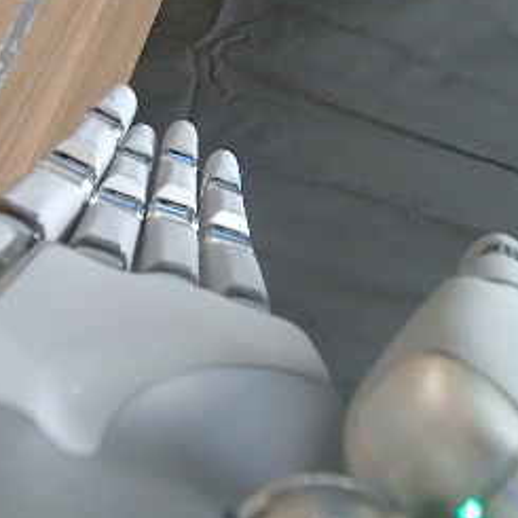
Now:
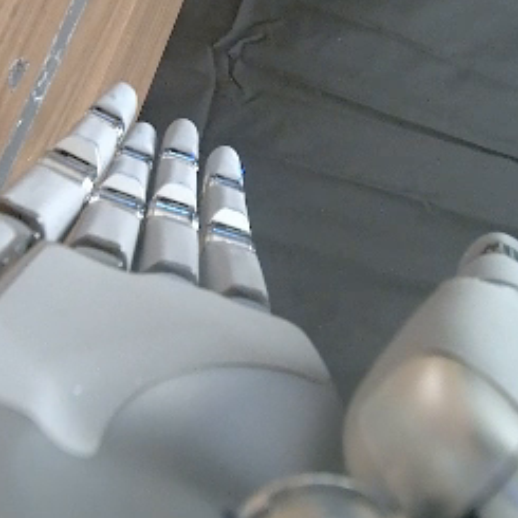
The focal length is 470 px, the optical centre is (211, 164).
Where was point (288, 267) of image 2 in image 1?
[272, 273]
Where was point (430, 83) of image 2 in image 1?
[415, 86]
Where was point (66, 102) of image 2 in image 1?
[27, 97]
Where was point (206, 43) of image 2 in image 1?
[186, 42]
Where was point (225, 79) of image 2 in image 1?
[205, 79]
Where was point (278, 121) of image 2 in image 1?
[259, 123]
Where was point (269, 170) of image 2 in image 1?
[250, 173]
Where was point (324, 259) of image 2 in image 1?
[306, 266]
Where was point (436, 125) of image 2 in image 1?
[421, 129]
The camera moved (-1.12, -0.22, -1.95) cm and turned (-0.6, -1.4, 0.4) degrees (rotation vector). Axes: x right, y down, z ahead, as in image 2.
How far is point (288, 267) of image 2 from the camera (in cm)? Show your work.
In image 1: (272, 273)
Lens distortion: small, but non-square pixels can throw off triangulation
Depth by eye ≈ 53.0 cm
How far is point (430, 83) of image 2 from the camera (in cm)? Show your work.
In image 1: (415, 86)
Lens distortion: small, but non-square pixels can throw off triangulation
Depth by eye ≈ 60.5 cm
